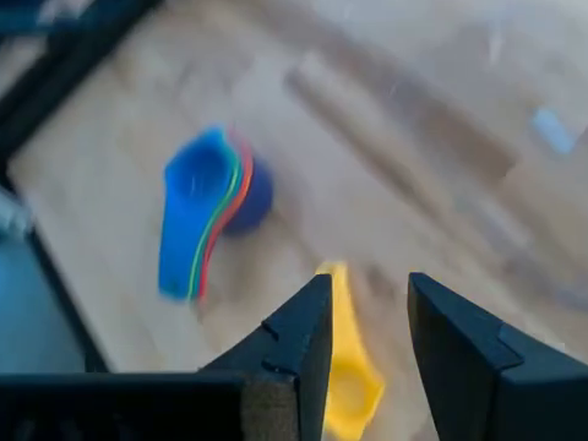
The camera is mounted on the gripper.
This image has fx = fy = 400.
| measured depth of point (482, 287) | 29 cm |
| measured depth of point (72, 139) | 52 cm |
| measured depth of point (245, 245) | 38 cm |
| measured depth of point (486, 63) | 33 cm |
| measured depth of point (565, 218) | 28 cm |
